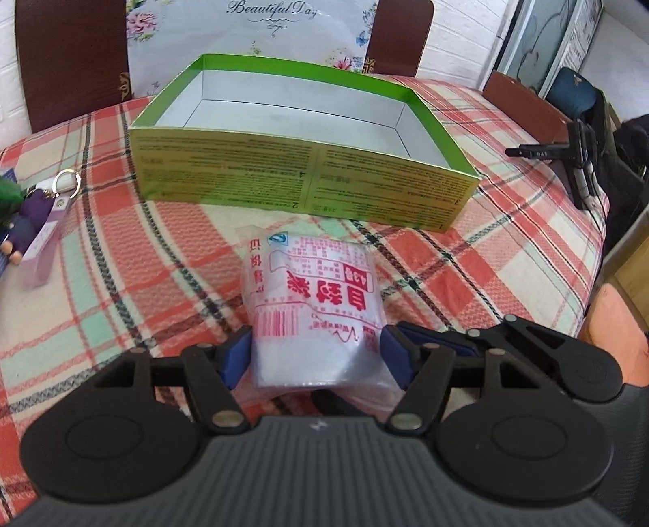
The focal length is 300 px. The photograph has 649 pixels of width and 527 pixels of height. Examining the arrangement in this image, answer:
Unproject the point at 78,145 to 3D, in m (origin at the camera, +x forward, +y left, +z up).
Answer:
(0.235, 0.259, 0.127)

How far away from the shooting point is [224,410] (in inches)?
2.48

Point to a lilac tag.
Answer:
[41,239]

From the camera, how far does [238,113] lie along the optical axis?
0.311m

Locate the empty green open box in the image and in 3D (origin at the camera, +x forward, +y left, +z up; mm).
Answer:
(300, 178), at (205, 11, 58)

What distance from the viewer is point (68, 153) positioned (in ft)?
0.740

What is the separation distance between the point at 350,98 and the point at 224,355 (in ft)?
1.127

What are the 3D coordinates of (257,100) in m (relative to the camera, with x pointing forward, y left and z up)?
(0.334, 0.073, 0.201)

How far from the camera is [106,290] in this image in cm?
15.4

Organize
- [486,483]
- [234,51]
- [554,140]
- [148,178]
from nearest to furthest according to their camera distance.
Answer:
[486,483] → [148,178] → [234,51] → [554,140]

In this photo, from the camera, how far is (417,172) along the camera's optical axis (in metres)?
0.203

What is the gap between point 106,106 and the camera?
1.008 feet

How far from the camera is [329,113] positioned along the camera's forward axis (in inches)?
13.93

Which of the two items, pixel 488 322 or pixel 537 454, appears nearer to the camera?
pixel 537 454

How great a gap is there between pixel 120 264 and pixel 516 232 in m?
0.376

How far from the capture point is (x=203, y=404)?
0.064 m

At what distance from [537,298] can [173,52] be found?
0.529 m

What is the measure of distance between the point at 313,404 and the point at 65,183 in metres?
0.258

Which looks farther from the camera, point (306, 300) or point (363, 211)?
point (363, 211)
